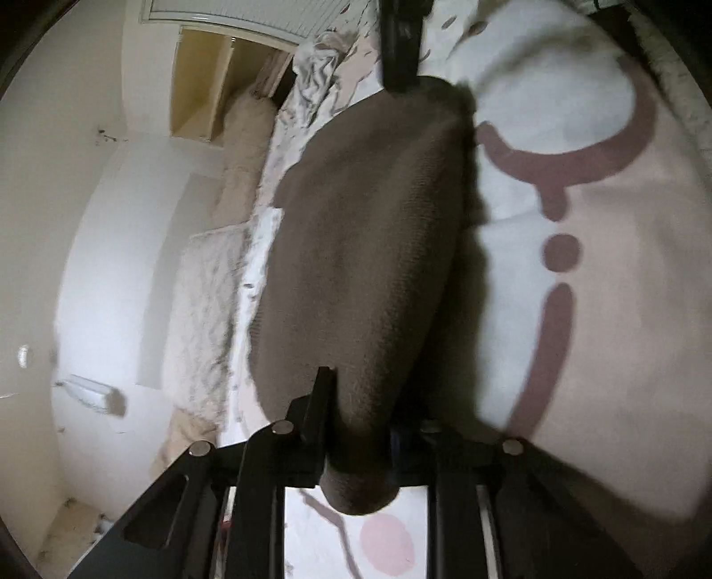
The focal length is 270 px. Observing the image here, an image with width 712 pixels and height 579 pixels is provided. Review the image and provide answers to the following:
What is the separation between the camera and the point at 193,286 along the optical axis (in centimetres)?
81.1

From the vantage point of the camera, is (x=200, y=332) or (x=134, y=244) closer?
(x=200, y=332)

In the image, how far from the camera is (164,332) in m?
1.056

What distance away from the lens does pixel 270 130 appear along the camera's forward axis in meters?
0.960

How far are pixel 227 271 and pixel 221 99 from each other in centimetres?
103.1

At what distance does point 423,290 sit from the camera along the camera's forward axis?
8.4cm

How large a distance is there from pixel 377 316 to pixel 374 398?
0.085 feet

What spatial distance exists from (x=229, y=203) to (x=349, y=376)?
1.051 metres

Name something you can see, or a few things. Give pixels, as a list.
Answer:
- patterned bedsheet (623,290)

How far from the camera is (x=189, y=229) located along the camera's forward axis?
3.871ft

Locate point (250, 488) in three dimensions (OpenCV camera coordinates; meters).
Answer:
(-0.023, 0.041, 0.047)

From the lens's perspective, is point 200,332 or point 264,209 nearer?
point 264,209

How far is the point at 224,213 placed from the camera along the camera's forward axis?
93.8 cm

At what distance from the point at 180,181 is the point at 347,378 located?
1599mm

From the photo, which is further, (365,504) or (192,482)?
(365,504)

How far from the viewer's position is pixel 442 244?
0.086 meters

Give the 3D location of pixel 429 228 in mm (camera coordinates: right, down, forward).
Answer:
(26, -25, 85)

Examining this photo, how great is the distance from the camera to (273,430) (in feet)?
0.223
